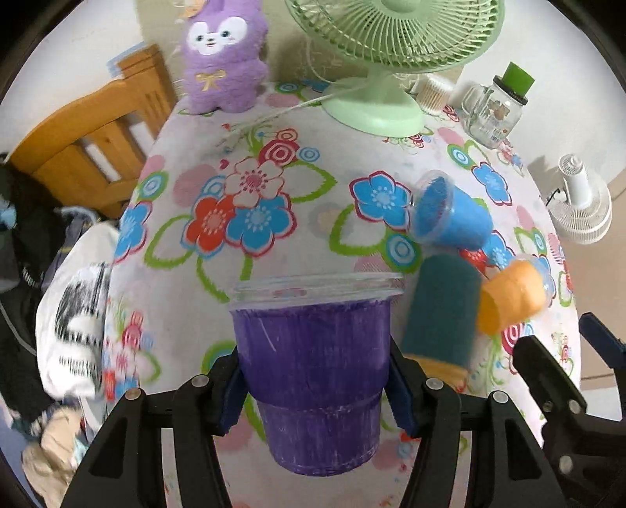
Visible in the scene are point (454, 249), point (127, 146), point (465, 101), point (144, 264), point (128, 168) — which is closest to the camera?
point (144, 264)

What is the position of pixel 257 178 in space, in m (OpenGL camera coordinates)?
(-0.067, 0.108, -0.257)

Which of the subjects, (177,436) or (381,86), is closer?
(177,436)

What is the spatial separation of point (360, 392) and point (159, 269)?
9.13 inches

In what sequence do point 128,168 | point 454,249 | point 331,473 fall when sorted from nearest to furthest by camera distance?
point 331,473 < point 454,249 < point 128,168

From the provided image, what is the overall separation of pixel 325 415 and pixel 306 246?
0.18 meters

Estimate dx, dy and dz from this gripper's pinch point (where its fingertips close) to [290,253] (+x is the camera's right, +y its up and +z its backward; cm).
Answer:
(-2.4, 5.3, -9.9)

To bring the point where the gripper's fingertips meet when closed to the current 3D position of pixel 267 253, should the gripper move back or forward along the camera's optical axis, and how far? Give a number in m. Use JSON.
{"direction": "forward", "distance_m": 0.098}

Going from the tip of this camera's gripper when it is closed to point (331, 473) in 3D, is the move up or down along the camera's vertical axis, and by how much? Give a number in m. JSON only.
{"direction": "down", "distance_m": 0.044}

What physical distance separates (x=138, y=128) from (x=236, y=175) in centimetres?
37.6

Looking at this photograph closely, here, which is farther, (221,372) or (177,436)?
(221,372)

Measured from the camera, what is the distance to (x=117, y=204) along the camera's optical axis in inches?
20.51

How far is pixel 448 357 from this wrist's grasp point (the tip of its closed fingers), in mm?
103

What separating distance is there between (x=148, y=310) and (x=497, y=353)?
38.1 cm

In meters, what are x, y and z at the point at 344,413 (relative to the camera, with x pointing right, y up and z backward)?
(0.010, -0.048, -0.071)

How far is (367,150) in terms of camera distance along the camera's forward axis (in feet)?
0.93

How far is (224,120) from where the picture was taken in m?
0.29

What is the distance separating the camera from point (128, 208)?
23.7cm

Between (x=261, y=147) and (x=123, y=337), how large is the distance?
279mm

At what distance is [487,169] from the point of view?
301 millimetres

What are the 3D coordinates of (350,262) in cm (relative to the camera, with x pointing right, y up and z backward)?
(3.4, 1.0, -23.0)

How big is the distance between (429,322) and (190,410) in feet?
0.55

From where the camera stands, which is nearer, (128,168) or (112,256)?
(112,256)

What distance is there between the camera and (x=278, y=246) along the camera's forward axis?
0.23 meters

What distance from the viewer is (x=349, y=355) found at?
0.07m

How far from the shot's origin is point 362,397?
7.3cm

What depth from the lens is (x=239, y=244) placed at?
22.9 centimetres
